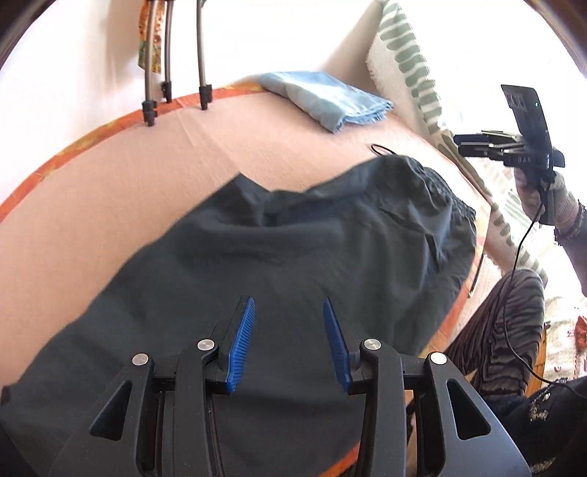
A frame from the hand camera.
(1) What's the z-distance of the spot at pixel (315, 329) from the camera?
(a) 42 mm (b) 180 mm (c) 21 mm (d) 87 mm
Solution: (b)
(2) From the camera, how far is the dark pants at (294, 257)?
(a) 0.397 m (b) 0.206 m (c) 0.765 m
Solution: (b)
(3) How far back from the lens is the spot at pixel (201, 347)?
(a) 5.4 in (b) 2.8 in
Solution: (b)
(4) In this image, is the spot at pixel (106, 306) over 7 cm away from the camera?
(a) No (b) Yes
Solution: (b)
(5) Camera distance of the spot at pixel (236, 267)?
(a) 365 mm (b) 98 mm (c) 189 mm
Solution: (c)
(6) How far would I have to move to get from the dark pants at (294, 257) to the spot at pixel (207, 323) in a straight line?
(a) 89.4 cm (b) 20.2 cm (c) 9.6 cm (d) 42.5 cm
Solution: (c)
